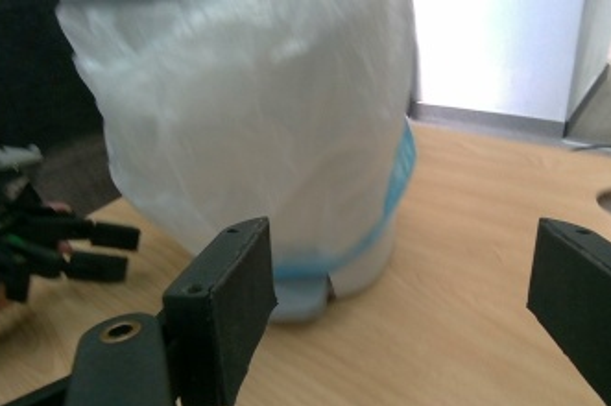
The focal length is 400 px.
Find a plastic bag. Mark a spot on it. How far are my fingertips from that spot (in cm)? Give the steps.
Where the fingertips would meet: pixel (398, 244), depth ~ 11.2 cm
Plastic bag: pixel (251, 89), depth ~ 18.7 cm
Forward = object depth - fingertip depth = 18.7 - 11.2 = 7.5 cm
Right of the fingertips ~ -6.2 cm
Down from the fingertips ~ -6.8 cm
Distance = sqrt(forward**2 + right**2 + down**2) = sqrt(7.5**2 + (-6.2)**2 + (-6.8)**2) = 11.9 cm
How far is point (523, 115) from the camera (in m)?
1.759
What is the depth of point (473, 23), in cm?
165.5
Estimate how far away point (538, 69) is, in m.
1.614
